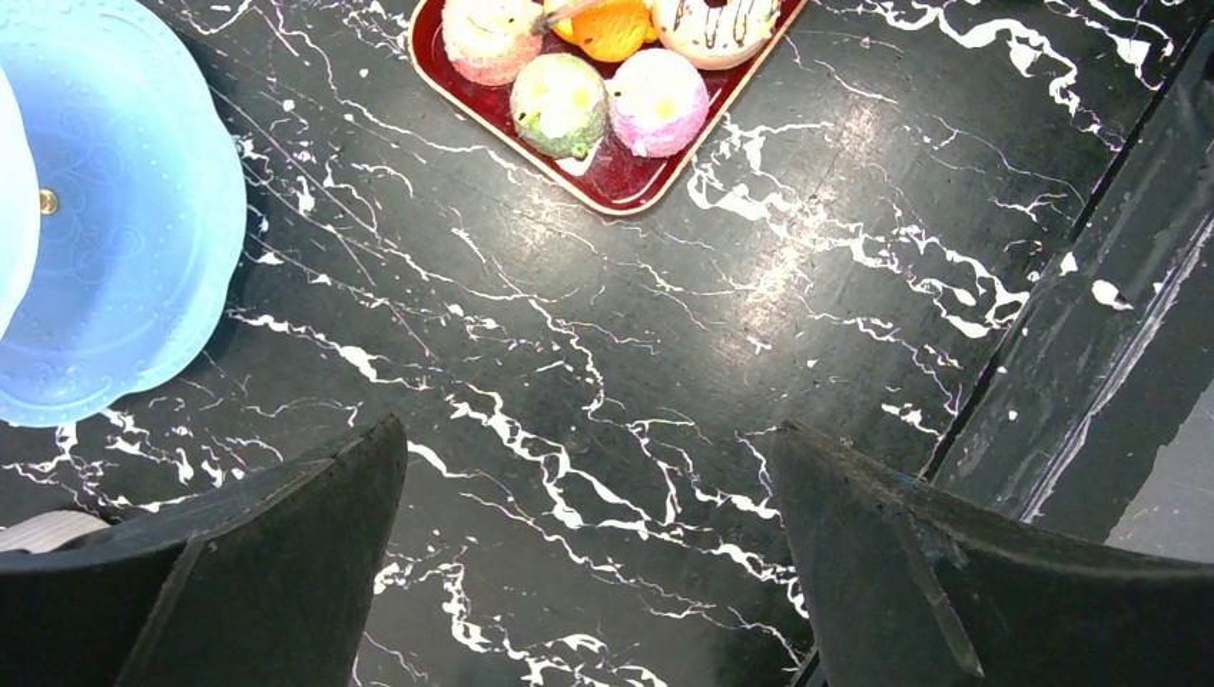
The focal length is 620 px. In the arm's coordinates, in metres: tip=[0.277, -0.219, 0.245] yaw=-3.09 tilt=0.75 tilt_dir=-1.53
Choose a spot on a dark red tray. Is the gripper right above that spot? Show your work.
Dark red tray: pixel (626, 182)
Going straight down, the gripper lands at: (587, 329)
Gap right in the image ≈ 0.022 m
Gap up in the image ≈ 0.086 m
Image right, in the arm's axes = (cos(yaw), sin(yaw)) = (cos(-3.09), sin(-3.09)) = (-0.999, -0.052)
Image up, in the arm's axes = (-sin(yaw), cos(yaw)) = (0.052, -0.999)
Move = gap right · image right + gap up · image up = 0.022 · (-0.999, -0.052) + 0.086 · (0.052, -0.999) = (-0.018, -0.087) m
Goal = tip + move = (0.277, -0.219) + (-0.018, -0.087) = (0.259, -0.306) m
Distance to move = √((-0.018)² + (-0.087)²) = 0.089 m
Lined up (within 0.02 m)? 0.089 ≥ 0.02, so no
